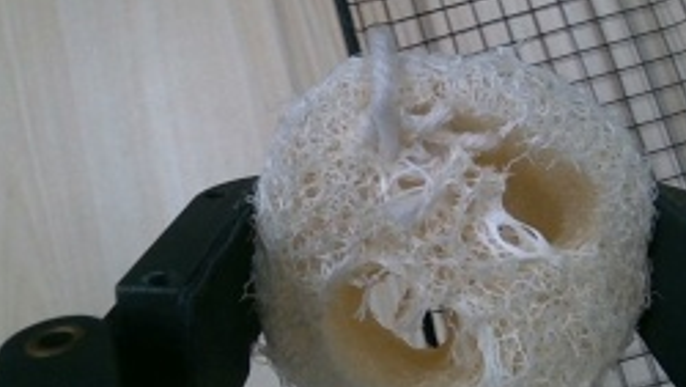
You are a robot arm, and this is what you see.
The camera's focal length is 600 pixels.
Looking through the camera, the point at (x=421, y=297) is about 3 inches away.
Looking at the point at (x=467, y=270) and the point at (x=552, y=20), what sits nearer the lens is the point at (x=467, y=270).
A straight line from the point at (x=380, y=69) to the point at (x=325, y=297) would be 1 inch long.
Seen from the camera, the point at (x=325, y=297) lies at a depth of 3 inches.
